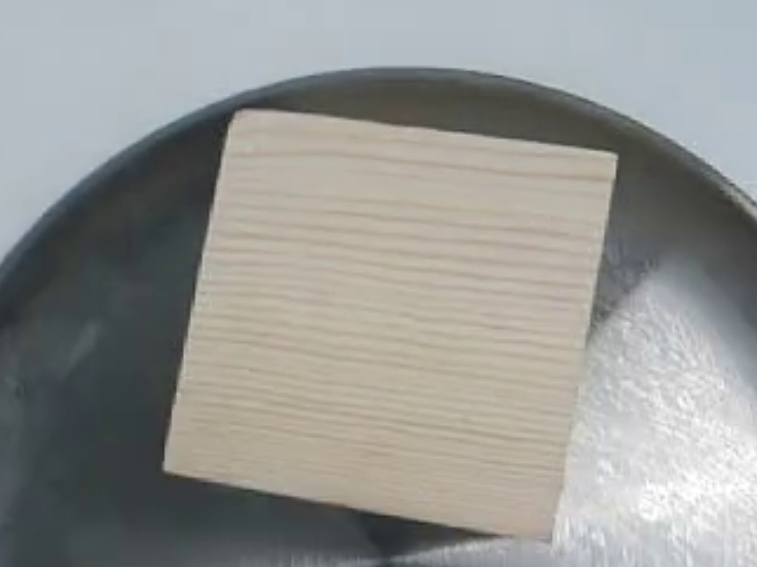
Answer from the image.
the pale light-wood cube distance to camera: 232 millimetres
required jaw opening for the pale light-wood cube: 79 millimetres
